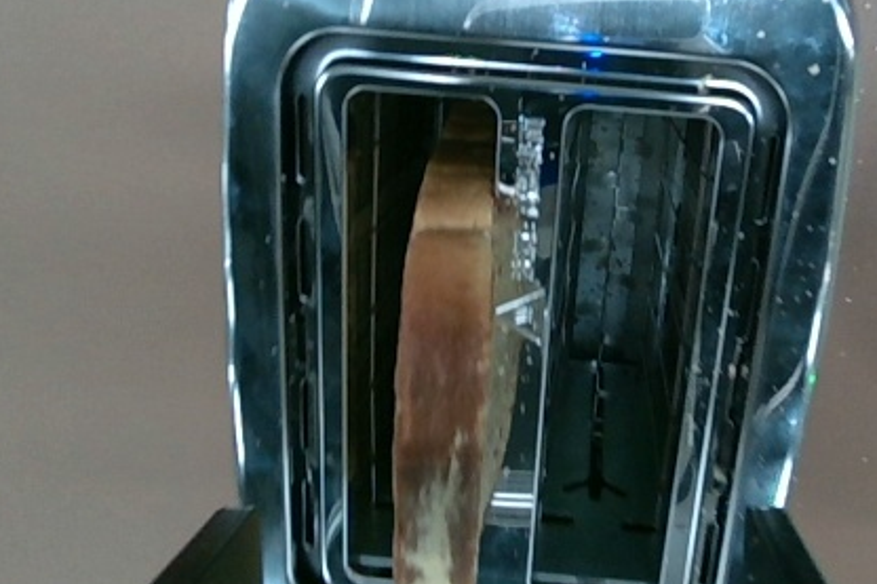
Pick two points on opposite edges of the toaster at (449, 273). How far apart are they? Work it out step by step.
Physical span ≈ 15.0 cm
Edge pixels: (226, 270), (829, 280)
Apparent span = √((829 − 226)² + (280 − 270)²) = 603 px
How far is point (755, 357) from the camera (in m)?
0.204
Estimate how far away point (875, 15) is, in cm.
35.4
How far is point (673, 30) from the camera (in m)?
0.181
